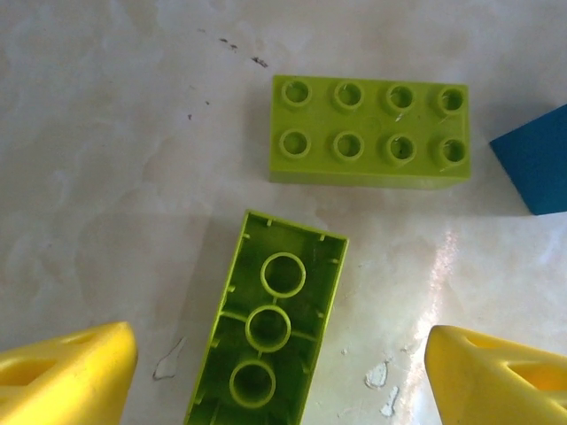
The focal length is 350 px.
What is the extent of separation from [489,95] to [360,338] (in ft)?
0.34

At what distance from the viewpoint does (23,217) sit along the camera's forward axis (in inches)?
4.85

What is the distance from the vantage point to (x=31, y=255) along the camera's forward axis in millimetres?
122

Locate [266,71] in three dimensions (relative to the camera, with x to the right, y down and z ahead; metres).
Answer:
(-0.004, -0.054, 0.131)

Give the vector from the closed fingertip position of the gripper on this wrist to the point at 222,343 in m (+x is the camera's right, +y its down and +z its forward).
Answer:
(-0.018, 0.005, 0.013)

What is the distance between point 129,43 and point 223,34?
0.04 metres

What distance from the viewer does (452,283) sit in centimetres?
12.4

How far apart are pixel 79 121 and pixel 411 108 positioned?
11.6 cm

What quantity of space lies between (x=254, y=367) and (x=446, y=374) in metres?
0.05

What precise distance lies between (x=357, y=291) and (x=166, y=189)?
7.7cm

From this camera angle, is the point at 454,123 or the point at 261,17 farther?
the point at 261,17

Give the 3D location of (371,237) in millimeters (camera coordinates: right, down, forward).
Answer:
(34, 8, 125)

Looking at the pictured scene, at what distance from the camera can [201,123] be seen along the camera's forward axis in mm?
128

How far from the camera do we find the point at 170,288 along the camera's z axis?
0.399ft

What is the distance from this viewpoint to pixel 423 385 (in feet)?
0.39

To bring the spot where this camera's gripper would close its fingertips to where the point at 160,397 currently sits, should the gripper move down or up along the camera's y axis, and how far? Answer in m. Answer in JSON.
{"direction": "down", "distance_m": 0.028}

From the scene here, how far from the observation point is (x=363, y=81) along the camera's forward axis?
4.33 inches

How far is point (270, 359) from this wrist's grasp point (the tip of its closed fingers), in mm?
14

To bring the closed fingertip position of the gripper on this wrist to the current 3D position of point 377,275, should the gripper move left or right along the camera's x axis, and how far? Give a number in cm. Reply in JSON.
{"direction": "right", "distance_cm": 3.5}

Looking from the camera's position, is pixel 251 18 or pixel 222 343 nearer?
pixel 222 343

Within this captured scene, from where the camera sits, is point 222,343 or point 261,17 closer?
point 222,343

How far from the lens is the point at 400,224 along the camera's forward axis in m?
0.13

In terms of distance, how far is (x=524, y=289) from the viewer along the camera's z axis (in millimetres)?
124

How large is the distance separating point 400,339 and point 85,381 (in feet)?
0.32

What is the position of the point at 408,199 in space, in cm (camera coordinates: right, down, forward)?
(4.8, -0.6, 12.7)
